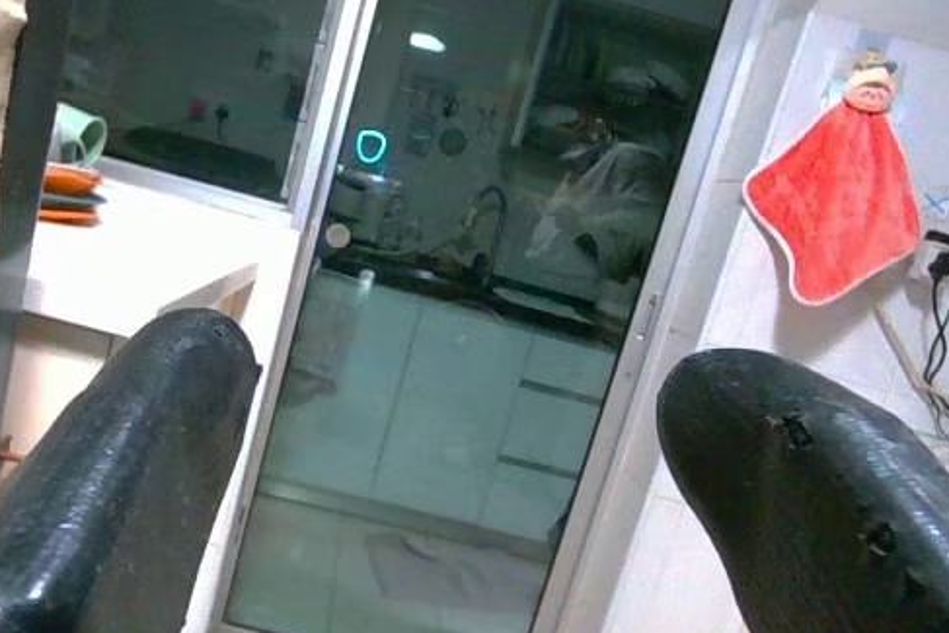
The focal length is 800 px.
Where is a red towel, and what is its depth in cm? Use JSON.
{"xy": [838, 201], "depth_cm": 105.0}
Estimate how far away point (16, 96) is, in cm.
48.1
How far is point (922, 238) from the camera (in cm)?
106.3
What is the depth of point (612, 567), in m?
1.217
